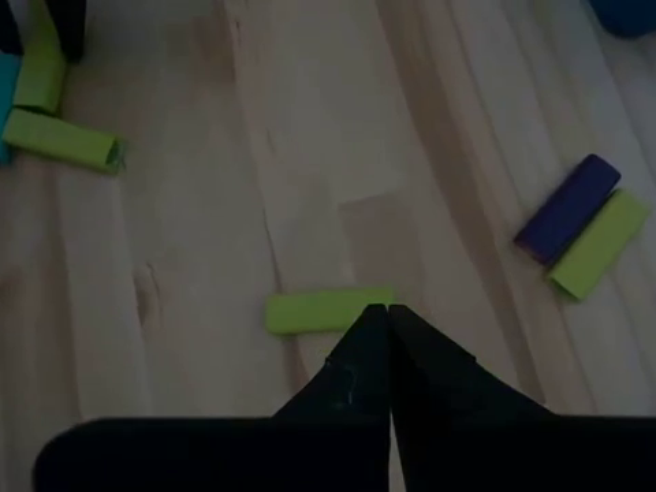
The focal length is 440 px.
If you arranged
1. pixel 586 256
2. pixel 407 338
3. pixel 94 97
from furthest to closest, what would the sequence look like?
1. pixel 94 97
2. pixel 586 256
3. pixel 407 338

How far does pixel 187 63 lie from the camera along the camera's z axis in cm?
31.9

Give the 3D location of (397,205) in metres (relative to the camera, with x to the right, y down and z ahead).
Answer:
(0.045, -0.026, 0.289)

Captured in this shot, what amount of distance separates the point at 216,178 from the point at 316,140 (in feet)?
0.235

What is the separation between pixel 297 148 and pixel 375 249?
0.285 feet

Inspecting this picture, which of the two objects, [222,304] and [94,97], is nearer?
[222,304]

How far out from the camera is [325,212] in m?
0.291

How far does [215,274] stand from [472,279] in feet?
0.534

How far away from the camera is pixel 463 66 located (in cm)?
30.8

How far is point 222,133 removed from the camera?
0.307 m

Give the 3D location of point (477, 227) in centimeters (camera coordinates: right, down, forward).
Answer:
(9.7, -1.2, 28.3)

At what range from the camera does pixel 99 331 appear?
28.2 cm

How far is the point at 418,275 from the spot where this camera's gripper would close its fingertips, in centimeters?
17.6

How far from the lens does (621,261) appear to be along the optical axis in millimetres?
274

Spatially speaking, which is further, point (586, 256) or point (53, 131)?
point (53, 131)

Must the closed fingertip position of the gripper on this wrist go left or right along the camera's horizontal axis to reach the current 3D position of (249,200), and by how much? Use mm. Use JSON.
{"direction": "left", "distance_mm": 66}

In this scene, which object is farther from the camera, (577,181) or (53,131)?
(53,131)

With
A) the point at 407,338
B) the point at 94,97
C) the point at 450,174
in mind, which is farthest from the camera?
the point at 94,97

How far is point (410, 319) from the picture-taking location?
0.097 m

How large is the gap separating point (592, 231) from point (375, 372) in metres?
0.250

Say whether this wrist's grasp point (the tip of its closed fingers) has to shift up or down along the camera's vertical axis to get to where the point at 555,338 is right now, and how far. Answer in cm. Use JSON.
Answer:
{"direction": "down", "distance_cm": 3.7}

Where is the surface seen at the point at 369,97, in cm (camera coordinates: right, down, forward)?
(2.9, -10.3, 30.7)

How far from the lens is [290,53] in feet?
1.040

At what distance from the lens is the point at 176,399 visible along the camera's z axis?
10.63 inches

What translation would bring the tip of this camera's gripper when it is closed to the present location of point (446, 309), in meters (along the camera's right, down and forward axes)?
(0.059, 0.020, 0.165)

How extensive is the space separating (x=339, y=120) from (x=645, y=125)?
0.684 ft

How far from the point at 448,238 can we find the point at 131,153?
220mm
